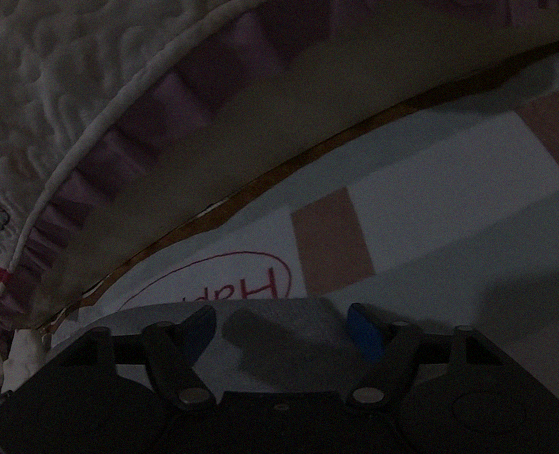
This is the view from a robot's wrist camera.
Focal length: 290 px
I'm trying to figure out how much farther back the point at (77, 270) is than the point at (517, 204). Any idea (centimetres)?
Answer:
~22 cm
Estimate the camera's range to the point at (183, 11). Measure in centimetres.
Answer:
~13 cm
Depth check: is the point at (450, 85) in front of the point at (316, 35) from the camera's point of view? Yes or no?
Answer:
no
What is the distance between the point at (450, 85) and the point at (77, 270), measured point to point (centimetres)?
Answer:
~48 cm
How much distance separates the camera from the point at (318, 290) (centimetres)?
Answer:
~18 cm
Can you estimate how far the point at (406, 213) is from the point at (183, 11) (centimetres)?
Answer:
~18 cm
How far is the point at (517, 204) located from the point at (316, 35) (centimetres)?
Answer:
~15 cm
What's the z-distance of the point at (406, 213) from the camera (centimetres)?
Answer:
~17 cm
